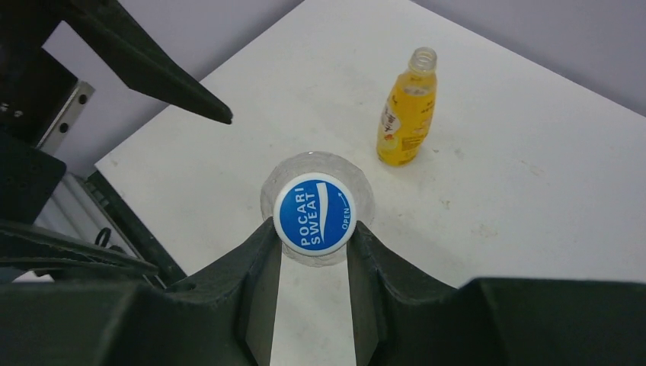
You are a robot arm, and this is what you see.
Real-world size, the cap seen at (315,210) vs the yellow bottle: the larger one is the yellow bottle.
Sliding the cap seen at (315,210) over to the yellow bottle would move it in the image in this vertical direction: up.
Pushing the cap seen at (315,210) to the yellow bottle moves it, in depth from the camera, farther
